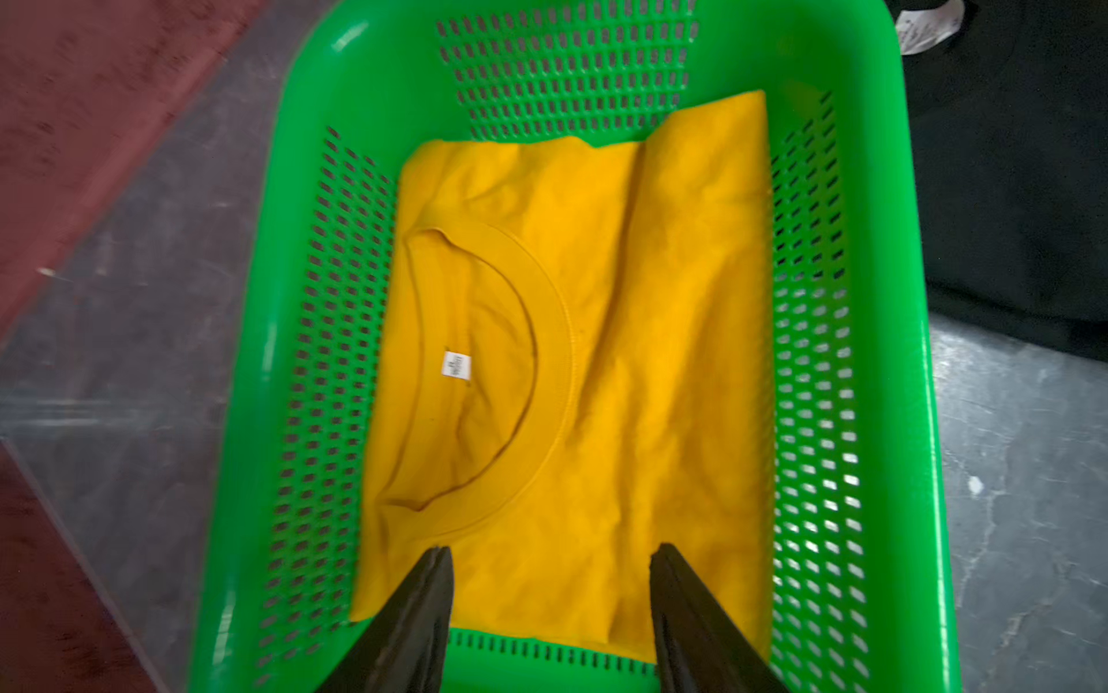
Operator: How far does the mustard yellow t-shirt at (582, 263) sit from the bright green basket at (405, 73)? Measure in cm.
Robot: 14.4 cm.
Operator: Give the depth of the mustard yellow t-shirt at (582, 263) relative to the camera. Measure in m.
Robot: 0.234 m.
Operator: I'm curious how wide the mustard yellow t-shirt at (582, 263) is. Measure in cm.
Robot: 21.6 cm.
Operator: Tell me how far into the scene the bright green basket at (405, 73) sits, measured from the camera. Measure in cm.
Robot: 22.3 cm.
